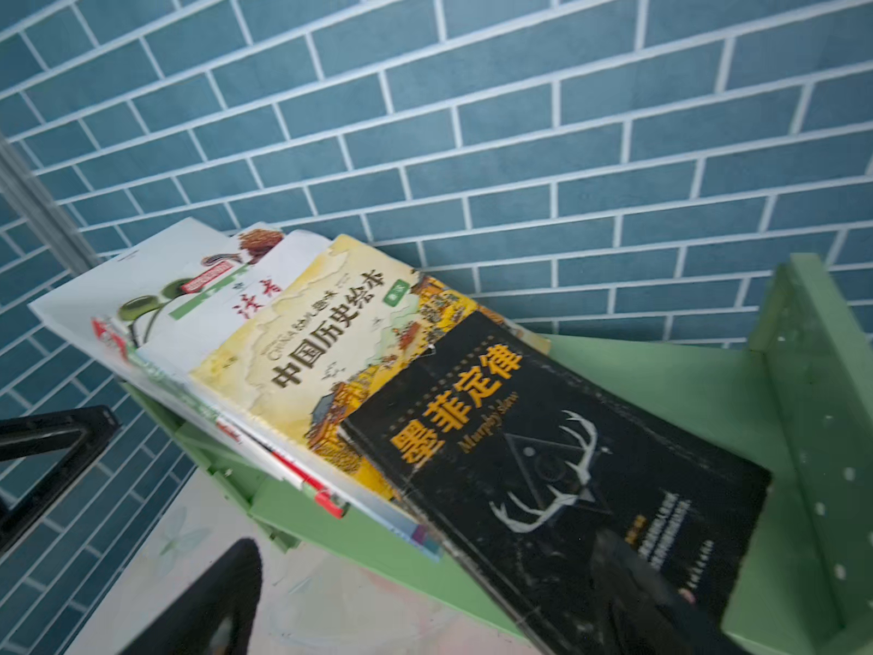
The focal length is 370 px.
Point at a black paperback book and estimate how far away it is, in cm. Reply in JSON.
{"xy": [521, 460], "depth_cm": 23.0}
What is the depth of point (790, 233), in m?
0.342
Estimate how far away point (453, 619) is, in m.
0.446
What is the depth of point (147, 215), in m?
0.529
